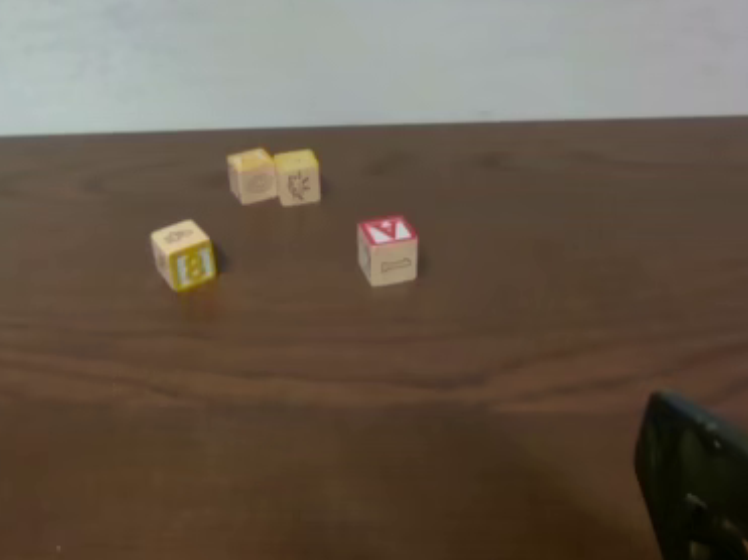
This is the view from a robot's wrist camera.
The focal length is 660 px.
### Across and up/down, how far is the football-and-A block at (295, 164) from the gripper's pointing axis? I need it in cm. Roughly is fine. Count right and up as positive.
-1, -10

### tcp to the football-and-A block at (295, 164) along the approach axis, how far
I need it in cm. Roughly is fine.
38

